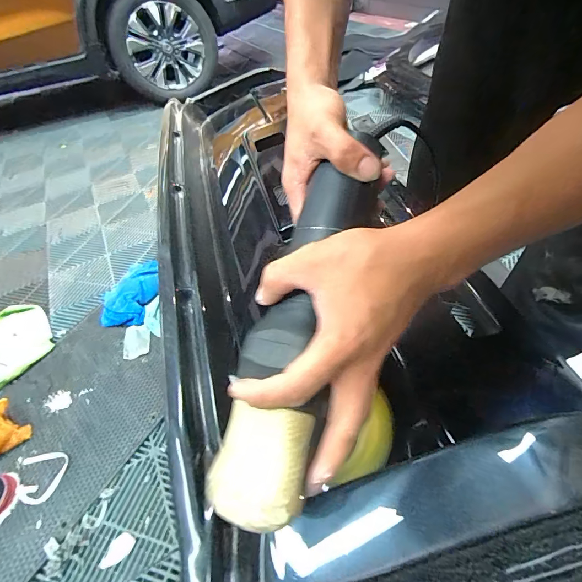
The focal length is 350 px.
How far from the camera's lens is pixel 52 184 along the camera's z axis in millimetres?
1605

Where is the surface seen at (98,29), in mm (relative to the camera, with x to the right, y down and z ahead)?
(-927, -1270, 1768)

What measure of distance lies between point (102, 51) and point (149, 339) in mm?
1674

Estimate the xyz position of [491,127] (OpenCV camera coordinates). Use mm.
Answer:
(234, -189, 395)

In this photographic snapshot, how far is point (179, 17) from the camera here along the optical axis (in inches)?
76.60

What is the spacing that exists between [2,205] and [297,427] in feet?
5.890

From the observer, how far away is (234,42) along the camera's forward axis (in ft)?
7.240

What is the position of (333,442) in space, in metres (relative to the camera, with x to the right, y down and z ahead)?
(0.027, 0.096, 0.220)

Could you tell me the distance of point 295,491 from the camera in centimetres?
21.1

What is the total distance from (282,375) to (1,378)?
1.029 m

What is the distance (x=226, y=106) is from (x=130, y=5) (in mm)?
1449

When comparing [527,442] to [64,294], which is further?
[64,294]

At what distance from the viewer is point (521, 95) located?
1.197ft

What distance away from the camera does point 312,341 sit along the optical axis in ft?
0.692

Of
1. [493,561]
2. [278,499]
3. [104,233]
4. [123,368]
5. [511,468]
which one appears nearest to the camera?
[278,499]

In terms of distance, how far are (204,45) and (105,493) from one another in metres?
2.256

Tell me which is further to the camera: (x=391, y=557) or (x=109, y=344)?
(x=109, y=344)

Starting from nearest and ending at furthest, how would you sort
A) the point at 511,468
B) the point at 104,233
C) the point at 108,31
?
1. the point at 511,468
2. the point at 104,233
3. the point at 108,31

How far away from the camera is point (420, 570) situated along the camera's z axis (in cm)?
24.3

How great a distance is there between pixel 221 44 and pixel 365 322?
2.533 meters

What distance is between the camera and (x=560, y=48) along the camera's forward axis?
1.076ft

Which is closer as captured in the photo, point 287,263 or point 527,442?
point 287,263

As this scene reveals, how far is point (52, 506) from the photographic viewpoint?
0.719m
